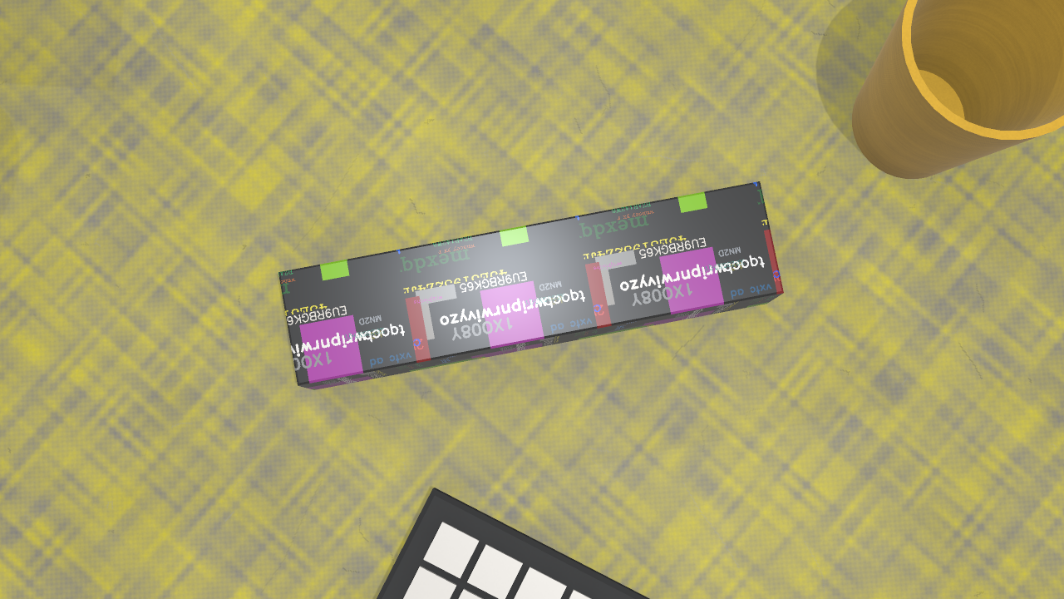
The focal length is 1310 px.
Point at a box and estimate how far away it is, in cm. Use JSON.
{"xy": [530, 286], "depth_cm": 49.8}
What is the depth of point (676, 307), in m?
0.496
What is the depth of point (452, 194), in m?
0.541
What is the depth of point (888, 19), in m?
0.549
